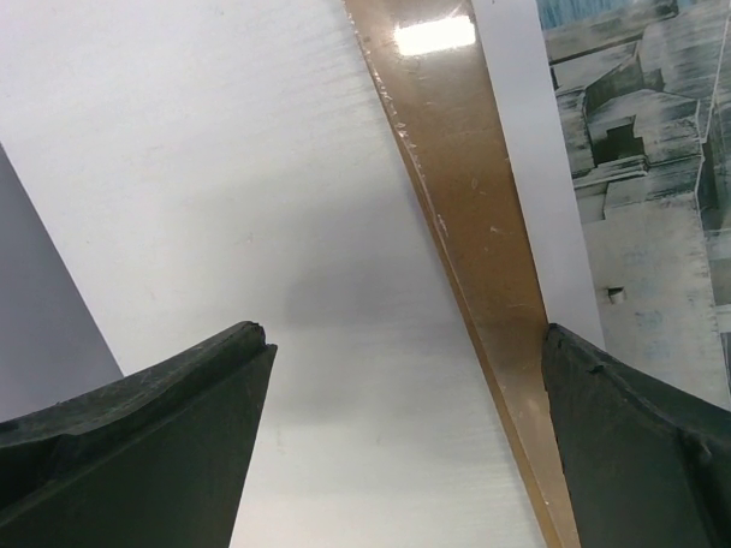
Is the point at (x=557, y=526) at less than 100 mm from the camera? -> No
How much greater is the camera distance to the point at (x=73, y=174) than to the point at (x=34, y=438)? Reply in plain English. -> Seen from the camera, the point at (x=73, y=174) lies further off than the point at (x=34, y=438) by about 104 mm.
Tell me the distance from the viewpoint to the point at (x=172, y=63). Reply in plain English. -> The image puts the point at (x=172, y=63) at a depth of 150 mm.
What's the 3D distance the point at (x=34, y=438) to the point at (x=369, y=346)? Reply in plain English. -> The distance of the point at (x=34, y=438) from the point at (x=369, y=346) is about 105 mm.
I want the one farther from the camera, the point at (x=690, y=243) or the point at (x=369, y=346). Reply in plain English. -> Comparing how far the point at (x=690, y=243) and the point at (x=369, y=346) are from the camera, the farther is the point at (x=369, y=346).
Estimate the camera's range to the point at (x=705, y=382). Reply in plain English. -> The distance from the camera to the point at (x=705, y=382) is 137 mm.
